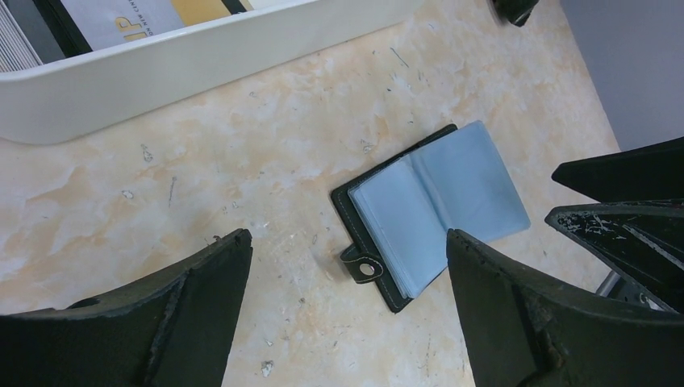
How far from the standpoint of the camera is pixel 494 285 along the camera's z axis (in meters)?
0.100

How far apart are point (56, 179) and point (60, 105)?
5.3 cm

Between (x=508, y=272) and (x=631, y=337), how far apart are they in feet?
0.161

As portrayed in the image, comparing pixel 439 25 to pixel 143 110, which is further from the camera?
pixel 439 25

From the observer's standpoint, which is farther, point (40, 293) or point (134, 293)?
point (40, 293)

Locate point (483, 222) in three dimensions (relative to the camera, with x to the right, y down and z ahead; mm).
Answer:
(108, 23, 277)

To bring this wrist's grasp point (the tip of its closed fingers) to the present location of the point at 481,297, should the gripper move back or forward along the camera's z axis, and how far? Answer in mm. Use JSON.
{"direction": "back", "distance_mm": 40}

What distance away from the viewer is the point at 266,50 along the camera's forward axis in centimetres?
21.2

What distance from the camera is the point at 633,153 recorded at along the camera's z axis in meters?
0.217

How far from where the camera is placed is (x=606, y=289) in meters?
0.425

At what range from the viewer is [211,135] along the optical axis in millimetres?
220

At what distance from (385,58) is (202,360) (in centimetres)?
27.9

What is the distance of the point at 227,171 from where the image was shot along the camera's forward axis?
0.221 meters

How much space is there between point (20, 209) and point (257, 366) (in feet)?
0.486

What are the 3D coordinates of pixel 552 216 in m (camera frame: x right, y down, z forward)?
(0.119, 0.013, 0.201)

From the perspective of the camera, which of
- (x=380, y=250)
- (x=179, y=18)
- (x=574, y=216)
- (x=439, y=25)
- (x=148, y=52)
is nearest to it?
(x=148, y=52)

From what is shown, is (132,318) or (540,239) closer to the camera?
(132,318)

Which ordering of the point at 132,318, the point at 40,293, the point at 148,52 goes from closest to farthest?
the point at 132,318 → the point at 148,52 → the point at 40,293

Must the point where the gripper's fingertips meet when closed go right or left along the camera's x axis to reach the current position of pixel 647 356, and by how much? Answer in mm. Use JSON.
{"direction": "right", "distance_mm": 43}

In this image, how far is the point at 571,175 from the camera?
239 mm

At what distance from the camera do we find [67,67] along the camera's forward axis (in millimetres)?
122

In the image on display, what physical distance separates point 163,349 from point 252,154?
165mm

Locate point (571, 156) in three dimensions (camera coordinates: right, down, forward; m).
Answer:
(0.289, -0.047, 0.447)

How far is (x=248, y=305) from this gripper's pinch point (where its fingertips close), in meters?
0.100

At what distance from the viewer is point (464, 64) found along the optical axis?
0.368 metres

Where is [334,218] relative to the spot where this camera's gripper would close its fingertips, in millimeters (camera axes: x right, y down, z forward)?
(-10, -1, 105)

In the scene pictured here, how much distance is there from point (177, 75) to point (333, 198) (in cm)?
12.6
